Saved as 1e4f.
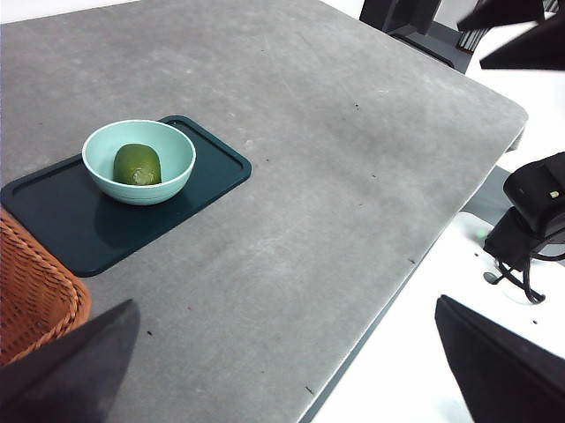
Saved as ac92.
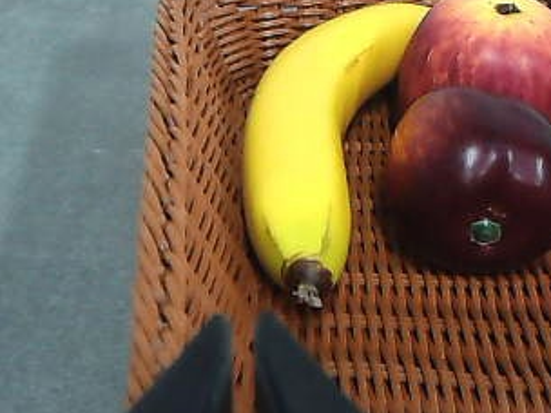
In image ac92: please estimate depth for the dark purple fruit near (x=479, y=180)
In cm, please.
27.5
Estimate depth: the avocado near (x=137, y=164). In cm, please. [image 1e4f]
46.7
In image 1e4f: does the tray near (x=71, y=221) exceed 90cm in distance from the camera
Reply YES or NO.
NO
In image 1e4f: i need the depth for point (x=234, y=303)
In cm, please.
41.7
